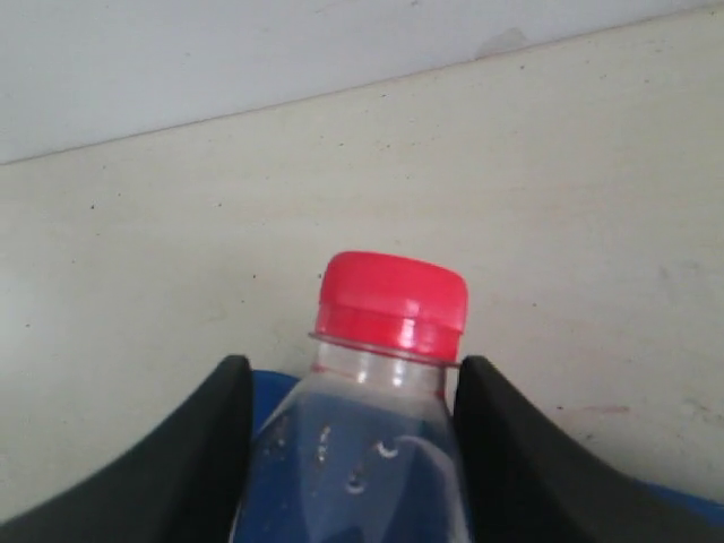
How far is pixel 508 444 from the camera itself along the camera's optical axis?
0.09 m

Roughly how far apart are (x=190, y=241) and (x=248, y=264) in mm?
53

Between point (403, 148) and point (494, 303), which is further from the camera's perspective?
point (403, 148)

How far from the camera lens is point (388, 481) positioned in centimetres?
8.7

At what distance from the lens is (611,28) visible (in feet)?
0.53

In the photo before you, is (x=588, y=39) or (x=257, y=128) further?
(x=257, y=128)

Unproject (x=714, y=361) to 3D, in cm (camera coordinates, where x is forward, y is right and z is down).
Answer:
(12.2, 7.7, 2.4)

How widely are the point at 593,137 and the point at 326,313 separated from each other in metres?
0.10

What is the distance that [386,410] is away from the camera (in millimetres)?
93

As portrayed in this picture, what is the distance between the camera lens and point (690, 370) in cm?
12.4

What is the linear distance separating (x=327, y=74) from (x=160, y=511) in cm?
20.4

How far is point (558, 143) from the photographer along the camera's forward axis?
16.2 cm

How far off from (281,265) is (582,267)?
0.12m

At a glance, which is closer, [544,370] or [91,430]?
[544,370]

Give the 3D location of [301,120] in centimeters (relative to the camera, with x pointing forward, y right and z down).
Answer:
(24.7, -2.6, -5.7)

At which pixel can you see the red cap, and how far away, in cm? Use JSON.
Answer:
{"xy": [390, 296], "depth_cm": 9.6}

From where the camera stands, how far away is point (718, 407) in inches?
4.68

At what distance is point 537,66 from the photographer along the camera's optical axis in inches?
6.85
